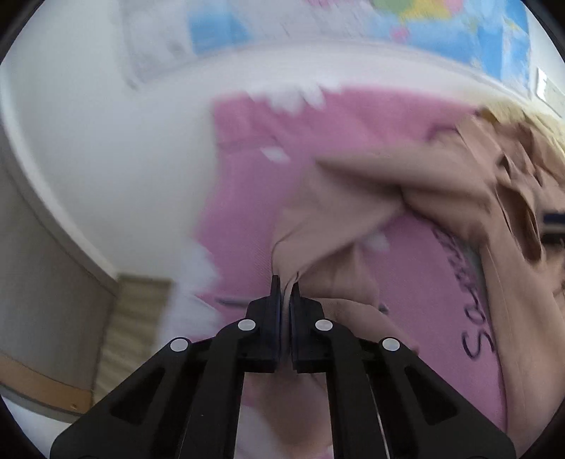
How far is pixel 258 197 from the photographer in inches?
9.22

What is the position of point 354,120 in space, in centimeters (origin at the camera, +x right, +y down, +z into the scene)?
(12.3, -19.3, 32.6)

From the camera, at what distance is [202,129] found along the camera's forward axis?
0.37m

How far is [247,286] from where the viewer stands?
166 mm

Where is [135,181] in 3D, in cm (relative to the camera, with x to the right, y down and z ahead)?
(-39.1, -13.6, 47.1)

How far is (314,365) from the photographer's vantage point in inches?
2.61

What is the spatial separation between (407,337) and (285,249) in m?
0.10

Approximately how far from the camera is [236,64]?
277 millimetres

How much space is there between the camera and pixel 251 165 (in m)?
0.28

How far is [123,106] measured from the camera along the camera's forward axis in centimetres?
30.6

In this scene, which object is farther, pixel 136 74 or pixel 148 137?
pixel 148 137

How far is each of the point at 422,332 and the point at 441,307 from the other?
27mm

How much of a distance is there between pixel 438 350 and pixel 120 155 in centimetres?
64.8

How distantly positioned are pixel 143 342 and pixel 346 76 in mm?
1323

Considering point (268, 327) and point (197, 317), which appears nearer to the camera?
point (268, 327)

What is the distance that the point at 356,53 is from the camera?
9.91 inches

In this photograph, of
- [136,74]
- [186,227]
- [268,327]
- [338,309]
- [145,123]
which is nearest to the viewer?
[268,327]

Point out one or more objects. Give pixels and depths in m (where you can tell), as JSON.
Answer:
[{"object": "map", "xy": [441, 32]}, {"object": "pink sheet", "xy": [352, 123], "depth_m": 0.329}]
